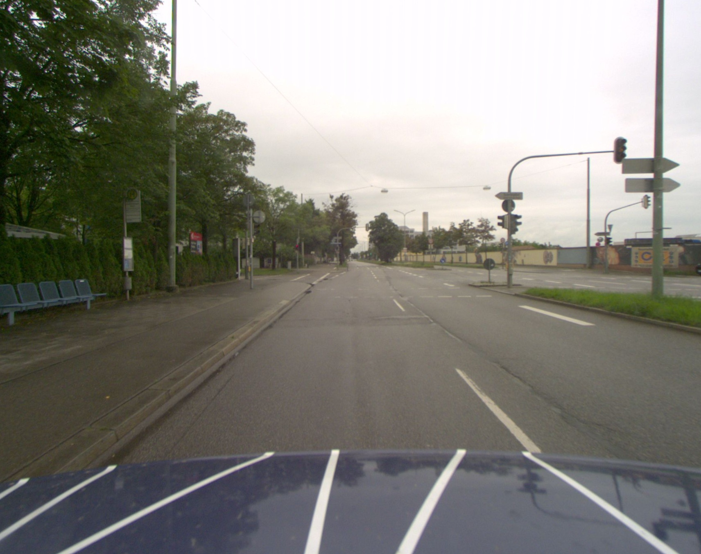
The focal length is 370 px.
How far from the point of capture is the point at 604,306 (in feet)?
30.9

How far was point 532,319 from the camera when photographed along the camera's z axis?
9.34 metres

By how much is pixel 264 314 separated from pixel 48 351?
5.22 m

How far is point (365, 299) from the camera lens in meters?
14.5

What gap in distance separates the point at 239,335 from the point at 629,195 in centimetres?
931

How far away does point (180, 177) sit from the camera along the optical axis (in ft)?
52.6

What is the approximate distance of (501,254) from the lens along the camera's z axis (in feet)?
202

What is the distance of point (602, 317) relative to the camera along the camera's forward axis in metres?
9.13

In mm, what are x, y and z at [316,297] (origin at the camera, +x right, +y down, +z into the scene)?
(-1464, 865, 15616)

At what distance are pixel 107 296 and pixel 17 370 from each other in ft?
19.2

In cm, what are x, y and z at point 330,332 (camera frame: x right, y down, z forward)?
(-47, 123, 840)

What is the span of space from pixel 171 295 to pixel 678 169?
15.6m

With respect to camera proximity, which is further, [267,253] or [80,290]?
[267,253]

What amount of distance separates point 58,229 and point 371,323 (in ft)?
92.2

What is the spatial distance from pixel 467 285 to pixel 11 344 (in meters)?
17.4

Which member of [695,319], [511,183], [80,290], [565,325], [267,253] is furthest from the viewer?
[267,253]

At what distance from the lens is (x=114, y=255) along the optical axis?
1123 centimetres

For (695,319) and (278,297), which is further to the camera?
(278,297)

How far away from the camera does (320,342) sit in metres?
7.46

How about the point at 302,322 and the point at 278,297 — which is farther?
the point at 278,297

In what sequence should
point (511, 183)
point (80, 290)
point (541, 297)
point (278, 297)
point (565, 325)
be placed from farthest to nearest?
point (511, 183)
point (278, 297)
point (541, 297)
point (80, 290)
point (565, 325)

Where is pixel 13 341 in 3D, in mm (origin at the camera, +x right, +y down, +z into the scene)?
(-6155, 1169, 6587)

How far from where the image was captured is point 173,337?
289 inches
